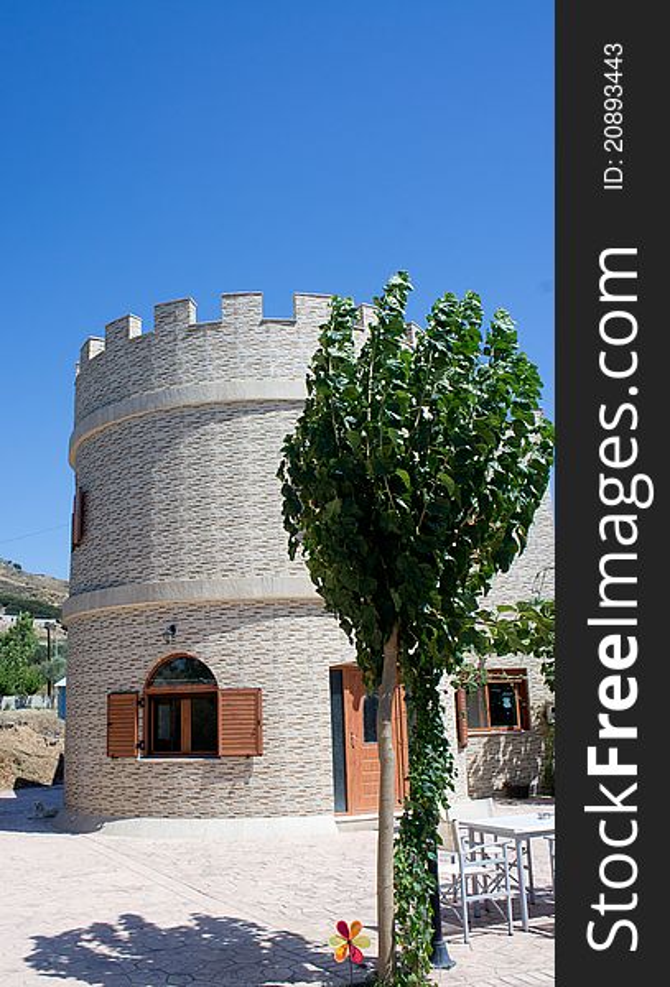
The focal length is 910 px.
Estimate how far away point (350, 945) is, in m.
6.141
